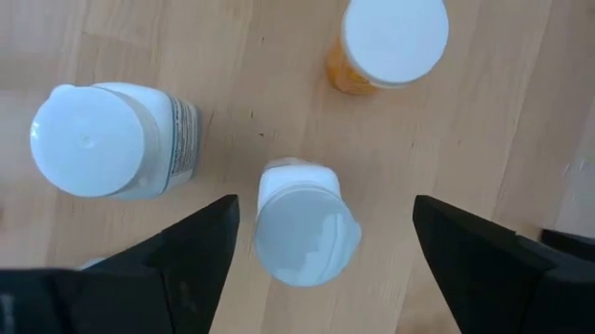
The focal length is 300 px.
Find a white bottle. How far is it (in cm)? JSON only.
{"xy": [114, 130], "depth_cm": 10.3}
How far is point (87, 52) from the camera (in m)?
0.178
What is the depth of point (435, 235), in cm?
9.6
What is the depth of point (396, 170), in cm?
20.1
